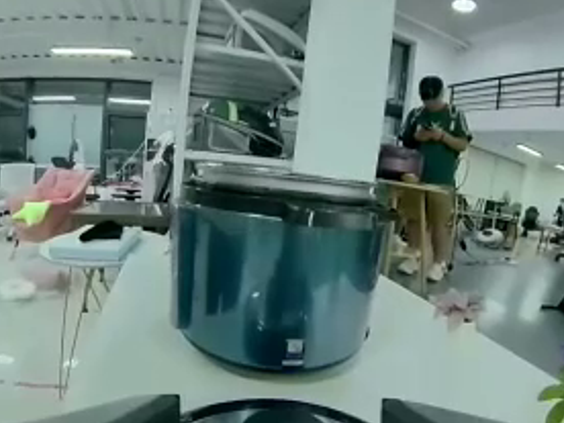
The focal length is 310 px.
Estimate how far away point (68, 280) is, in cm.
223.4
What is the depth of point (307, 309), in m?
0.29
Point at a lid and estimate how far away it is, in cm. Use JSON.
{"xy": [215, 174], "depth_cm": 28.9}
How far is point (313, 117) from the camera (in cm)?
103.8
